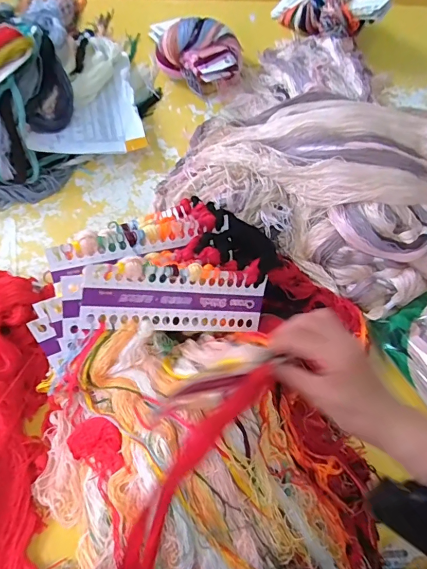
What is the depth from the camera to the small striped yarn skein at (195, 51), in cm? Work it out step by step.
Edges: (155, 56), (242, 56)
Actual span across the view ≈ 18.3 cm
Apparent span = 242 − 155 = 87 px
Focal length ≈ 400 px
Depth = focal length × actual span / apparent span = 400 × 18.3 / 87 = 84.1 cm
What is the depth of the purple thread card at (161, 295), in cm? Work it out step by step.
Edges: (81, 291), (263, 299)
Actual span across the view ≈ 23.6 cm
Apparent span = √((263 − 81)² + (299 − 291)²) = 182 px
Depth = focal length × actual span / apparent span = 400 × 23.6 / 182 = 51.9 cm
